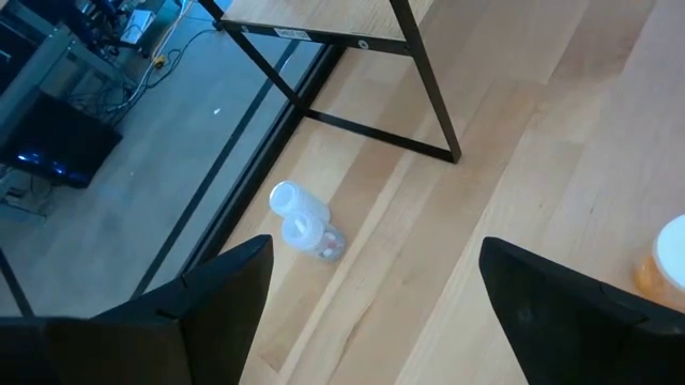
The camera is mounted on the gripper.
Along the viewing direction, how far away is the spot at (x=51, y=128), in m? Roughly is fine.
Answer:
2.22 m
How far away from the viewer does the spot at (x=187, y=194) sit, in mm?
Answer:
1861 mm
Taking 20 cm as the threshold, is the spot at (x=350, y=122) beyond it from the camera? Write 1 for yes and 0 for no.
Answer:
1
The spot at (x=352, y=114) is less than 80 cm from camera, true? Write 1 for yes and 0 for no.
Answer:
1
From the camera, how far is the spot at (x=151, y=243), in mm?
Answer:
1839 mm
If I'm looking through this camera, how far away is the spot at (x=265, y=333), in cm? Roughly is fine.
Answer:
34 cm
